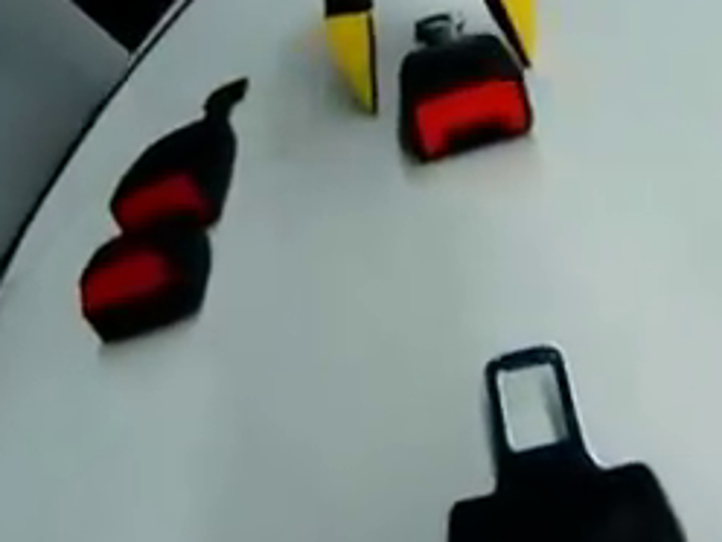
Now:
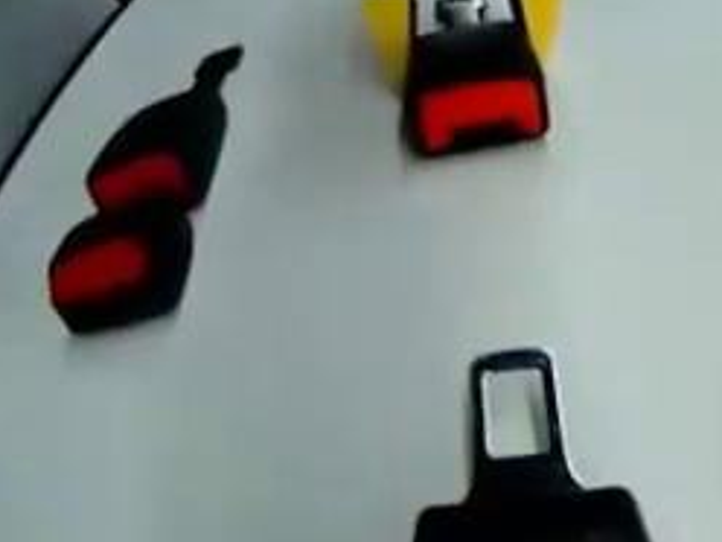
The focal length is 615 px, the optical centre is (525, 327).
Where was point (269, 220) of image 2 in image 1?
[282, 233]
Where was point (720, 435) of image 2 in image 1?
[711, 393]
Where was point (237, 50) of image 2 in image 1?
[242, 82]
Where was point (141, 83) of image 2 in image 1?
[157, 117]
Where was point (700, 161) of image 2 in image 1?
[682, 147]
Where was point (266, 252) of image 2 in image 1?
[281, 261]
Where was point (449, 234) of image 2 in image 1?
[450, 232]
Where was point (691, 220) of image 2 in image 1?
[675, 200]
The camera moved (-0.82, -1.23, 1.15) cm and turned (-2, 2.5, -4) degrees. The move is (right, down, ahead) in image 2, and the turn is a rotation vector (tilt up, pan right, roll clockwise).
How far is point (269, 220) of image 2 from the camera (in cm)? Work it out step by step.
In image 1: (282, 233)
Lens distortion: too large to triangulate
Estimated depth ≈ 21.2 cm
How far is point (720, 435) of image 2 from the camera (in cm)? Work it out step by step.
In image 1: (711, 393)
Lens distortion: too large to triangulate
Estimated depth ≈ 15.0 cm
